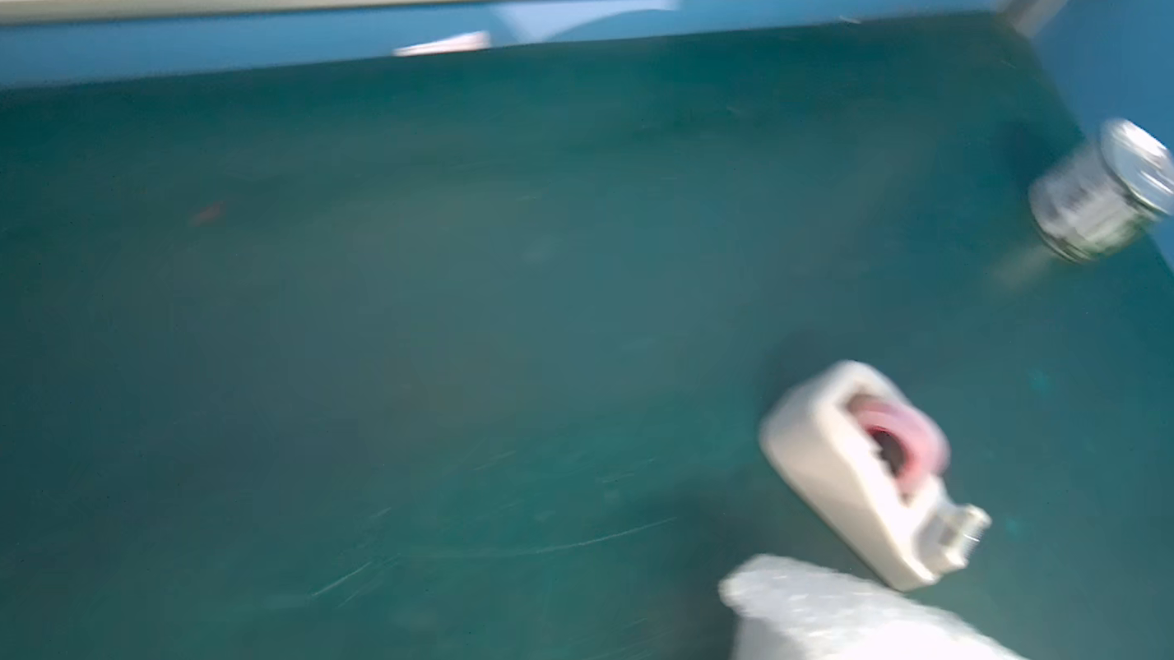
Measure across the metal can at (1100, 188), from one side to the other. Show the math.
Real size ~ 7.7 cm
Edges: (1070, 153), (1139, 235)
Apparent size = sqrt((1139 - 1070)**2 + (235 - 153)**2) = 107 px
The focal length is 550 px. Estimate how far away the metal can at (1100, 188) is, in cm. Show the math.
Depth = focal length * real size / apparent size = 550 * 7.7 / 107 = 39.6 cm
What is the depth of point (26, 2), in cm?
20.7
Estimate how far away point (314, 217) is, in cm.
27.3
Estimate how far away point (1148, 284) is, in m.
0.465
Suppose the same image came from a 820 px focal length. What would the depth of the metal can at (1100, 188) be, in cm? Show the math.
Depth = focal length * real size / apparent size = 820 * 7.7 / 107 = 59.0 cm
